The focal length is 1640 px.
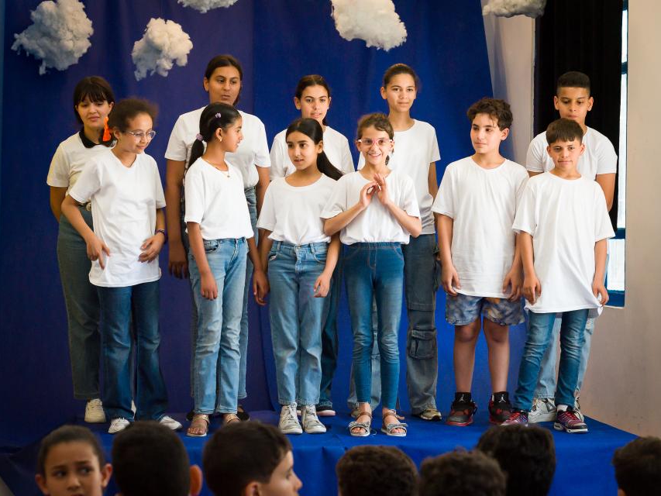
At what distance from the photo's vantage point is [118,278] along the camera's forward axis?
6.14 m

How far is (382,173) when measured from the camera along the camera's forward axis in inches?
249

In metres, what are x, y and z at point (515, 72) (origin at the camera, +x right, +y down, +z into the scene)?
(1.03, -0.97, 9.08)

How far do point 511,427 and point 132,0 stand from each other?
5335mm

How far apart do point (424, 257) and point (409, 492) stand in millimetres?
3571

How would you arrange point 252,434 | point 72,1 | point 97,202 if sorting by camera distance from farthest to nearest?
point 72,1 → point 97,202 → point 252,434

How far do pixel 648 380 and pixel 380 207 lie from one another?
163 cm

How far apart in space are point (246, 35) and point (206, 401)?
3.10 meters

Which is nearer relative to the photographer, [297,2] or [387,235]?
[387,235]

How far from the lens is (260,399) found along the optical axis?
874cm

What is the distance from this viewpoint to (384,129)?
627 centimetres

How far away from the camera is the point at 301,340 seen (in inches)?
251

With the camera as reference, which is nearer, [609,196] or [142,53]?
[609,196]

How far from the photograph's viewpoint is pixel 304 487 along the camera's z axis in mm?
5754

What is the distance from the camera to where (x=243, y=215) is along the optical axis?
20.4ft

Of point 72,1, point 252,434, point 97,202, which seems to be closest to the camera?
point 252,434

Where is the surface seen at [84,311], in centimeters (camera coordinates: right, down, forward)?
(-98, 25, 650)

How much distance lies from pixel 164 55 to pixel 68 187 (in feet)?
5.89

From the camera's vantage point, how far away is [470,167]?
264 inches

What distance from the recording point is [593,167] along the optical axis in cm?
698

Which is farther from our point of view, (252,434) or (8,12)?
(8,12)

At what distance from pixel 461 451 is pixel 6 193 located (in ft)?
18.6

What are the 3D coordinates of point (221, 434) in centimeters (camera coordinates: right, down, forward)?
(-23, 40, 351)
